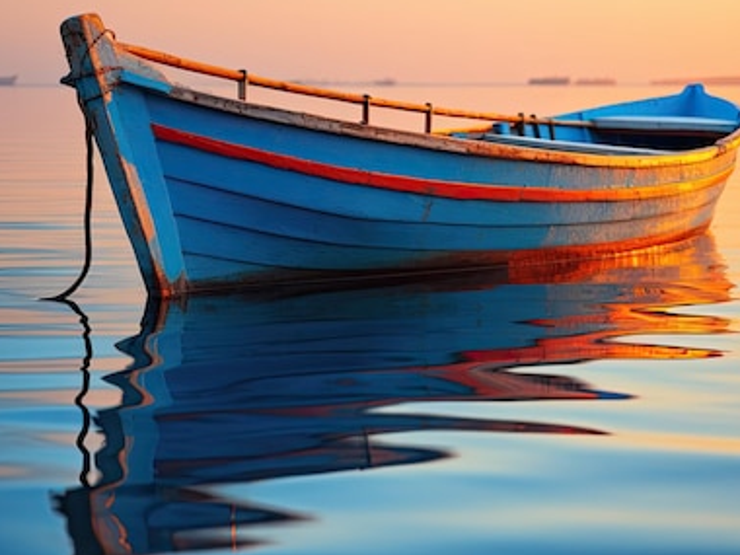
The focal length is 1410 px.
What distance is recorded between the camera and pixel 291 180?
454 inches

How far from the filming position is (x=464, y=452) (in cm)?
670

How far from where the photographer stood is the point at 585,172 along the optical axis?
1384 centimetres

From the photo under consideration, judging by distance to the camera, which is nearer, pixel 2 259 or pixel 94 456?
pixel 94 456

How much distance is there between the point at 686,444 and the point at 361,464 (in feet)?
5.35

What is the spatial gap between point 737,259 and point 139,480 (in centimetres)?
1041

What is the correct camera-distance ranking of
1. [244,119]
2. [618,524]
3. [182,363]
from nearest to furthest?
[618,524] → [182,363] → [244,119]

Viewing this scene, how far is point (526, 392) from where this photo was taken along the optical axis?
26.8 ft

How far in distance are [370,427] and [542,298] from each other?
518 cm

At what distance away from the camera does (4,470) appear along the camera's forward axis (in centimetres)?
648

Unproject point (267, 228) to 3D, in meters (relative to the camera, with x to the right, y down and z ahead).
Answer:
(-0.85, -0.40, 11.79)

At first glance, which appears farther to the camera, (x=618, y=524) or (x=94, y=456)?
(x=94, y=456)

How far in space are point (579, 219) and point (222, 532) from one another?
938 cm

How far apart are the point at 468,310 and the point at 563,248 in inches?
127

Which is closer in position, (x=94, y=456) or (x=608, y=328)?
(x=94, y=456)

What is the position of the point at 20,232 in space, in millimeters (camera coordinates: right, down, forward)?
(-4225, -545, 17362)

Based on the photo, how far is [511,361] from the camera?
9209 millimetres

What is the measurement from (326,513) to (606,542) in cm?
113

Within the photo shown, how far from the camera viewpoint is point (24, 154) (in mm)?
34463

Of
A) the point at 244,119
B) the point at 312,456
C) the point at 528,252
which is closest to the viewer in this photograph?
the point at 312,456

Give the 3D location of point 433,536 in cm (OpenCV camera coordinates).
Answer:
(24, 99, 542)

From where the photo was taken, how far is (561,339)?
10.1 m

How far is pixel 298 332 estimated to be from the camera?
10287 millimetres
